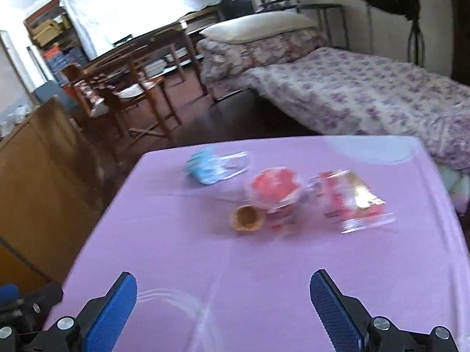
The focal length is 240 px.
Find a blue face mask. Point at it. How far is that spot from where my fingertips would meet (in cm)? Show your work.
Where the fingertips would meet: pixel (226, 275), depth ≈ 12.9 cm
Blue face mask: pixel (209, 168), depth ≈ 29.2 cm
Ahead = object depth − fingertip depth = 29.2 − 12.9 = 16.3 cm
Right of the fingertips ≈ -2.0 cm
Down from the fingertips ≈ -8.8 cm
Distance = √(ahead² + right² + down²) = √(16.3² + (-2.0)² + (-8.8)²) = 18.6 cm
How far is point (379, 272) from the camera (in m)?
0.175
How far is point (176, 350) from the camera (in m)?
0.185
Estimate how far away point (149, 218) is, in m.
0.314
